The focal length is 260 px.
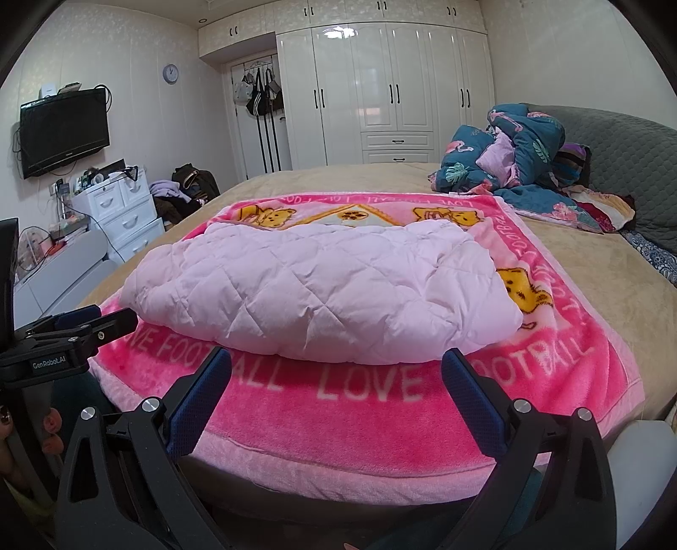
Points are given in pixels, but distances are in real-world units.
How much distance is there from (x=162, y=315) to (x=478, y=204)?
96.5 cm

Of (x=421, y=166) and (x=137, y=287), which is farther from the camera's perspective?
(x=421, y=166)

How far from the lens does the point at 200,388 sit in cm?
8.5

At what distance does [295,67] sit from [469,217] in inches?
104.68

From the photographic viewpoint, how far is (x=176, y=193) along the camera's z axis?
5.473ft

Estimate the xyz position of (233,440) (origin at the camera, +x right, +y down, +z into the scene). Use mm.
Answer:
(-112, 176, 225)

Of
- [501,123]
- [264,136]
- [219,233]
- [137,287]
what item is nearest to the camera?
[137,287]

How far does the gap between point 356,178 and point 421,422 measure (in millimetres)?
1310

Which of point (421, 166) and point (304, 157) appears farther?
point (304, 157)

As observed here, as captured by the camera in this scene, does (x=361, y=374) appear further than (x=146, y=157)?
No

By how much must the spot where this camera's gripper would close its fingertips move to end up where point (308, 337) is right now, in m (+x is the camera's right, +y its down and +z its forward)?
(-0.031, 0.027, 0.141)

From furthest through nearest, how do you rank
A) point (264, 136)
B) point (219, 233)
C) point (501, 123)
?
point (264, 136) > point (501, 123) > point (219, 233)

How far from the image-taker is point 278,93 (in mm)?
2715

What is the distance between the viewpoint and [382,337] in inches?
9.89

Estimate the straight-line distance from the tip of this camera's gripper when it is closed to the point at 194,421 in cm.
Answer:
7.8

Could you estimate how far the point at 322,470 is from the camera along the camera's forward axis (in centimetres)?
19.8

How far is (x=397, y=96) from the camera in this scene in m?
2.21

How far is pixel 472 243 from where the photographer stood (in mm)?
318

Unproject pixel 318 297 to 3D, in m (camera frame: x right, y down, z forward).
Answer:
(-0.020, 0.022, 0.279)

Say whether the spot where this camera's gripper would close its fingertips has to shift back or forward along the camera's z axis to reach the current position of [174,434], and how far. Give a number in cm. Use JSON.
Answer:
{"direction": "back", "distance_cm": 6.8}

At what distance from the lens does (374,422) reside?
233 millimetres

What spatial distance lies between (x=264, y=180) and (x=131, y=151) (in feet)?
4.27

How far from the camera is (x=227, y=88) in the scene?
2.67 meters

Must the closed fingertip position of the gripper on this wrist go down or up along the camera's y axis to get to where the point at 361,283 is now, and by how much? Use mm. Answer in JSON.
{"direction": "up", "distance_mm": 30}

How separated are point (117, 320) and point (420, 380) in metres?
0.29

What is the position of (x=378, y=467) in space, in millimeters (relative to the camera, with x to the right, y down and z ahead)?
(39, 177, 193)

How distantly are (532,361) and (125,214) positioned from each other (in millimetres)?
1960
